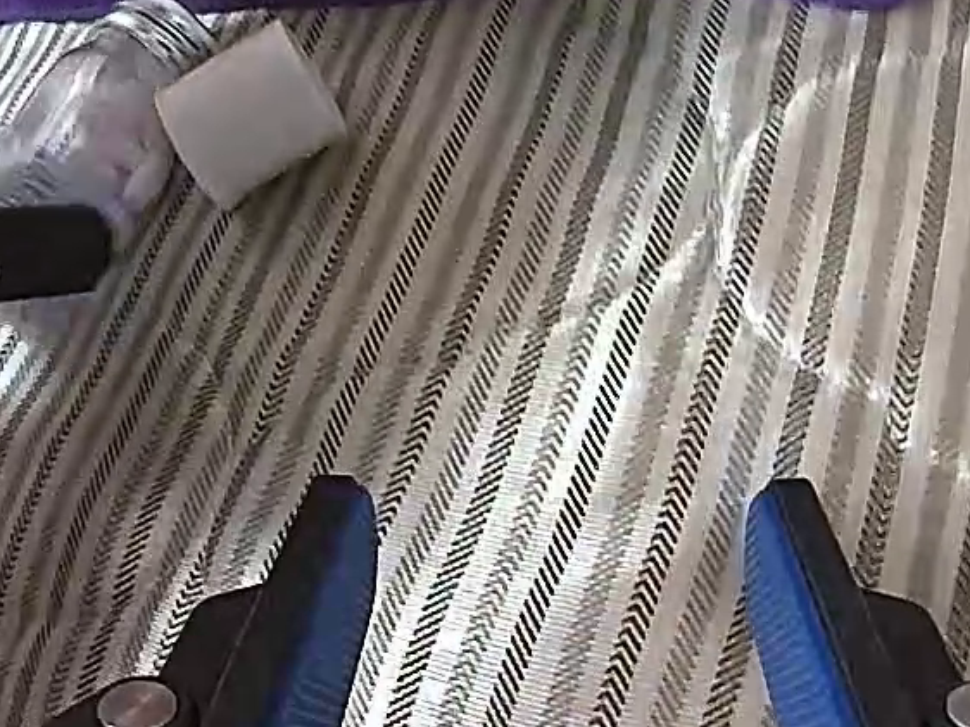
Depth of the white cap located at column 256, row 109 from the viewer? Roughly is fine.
20 centimeters.
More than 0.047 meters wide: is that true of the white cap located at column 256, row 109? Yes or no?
No
